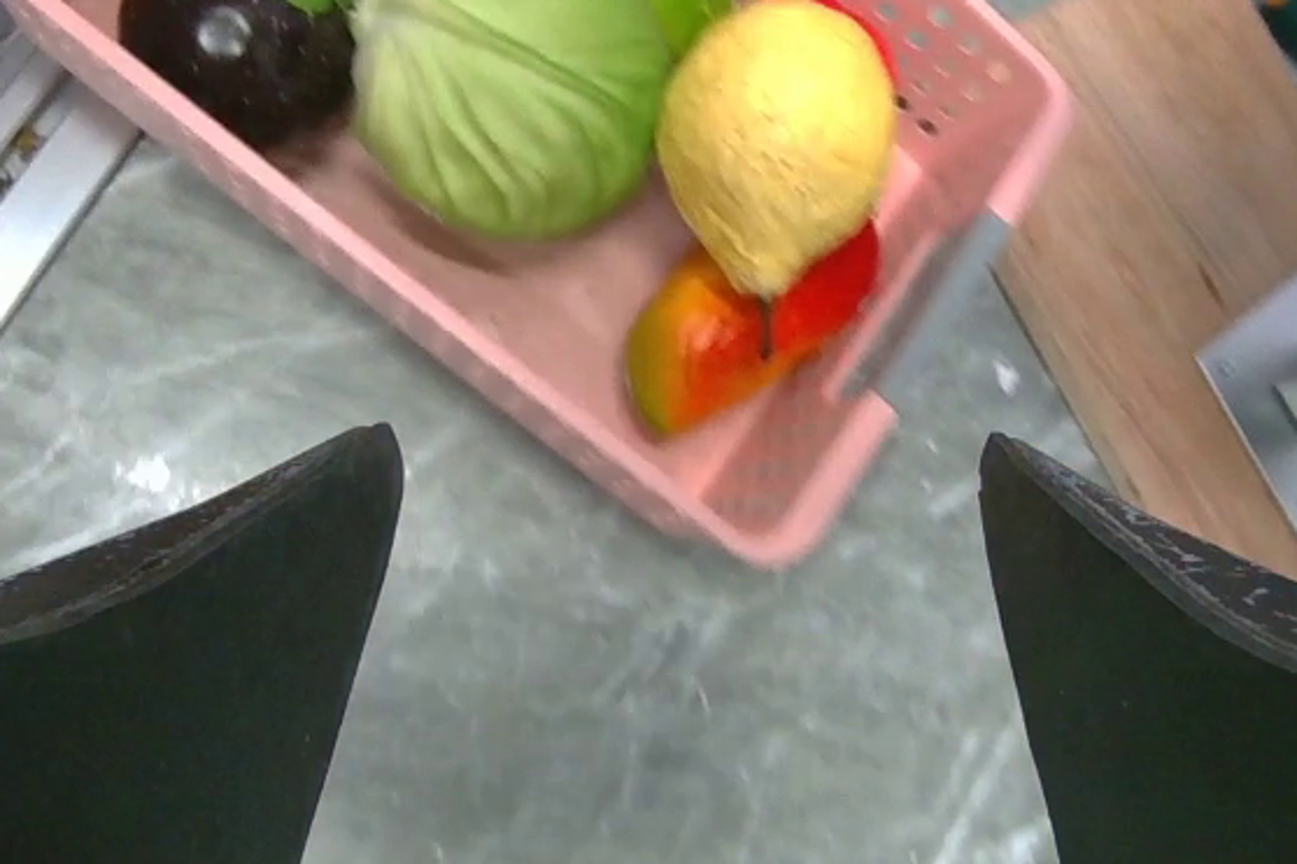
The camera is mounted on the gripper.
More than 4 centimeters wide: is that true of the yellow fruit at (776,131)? Yes.
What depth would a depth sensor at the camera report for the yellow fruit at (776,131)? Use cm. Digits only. 28.3
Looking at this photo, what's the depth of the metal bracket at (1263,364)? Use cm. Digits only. 45.6
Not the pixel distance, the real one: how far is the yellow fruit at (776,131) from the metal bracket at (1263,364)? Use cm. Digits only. 29.7
